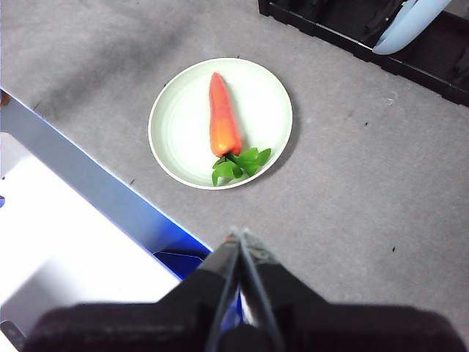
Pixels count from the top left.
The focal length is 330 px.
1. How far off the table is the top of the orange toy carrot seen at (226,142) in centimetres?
Its top is 4.0 centimetres up.
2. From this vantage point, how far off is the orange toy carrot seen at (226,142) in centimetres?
Somewhere near 41.9 centimetres.
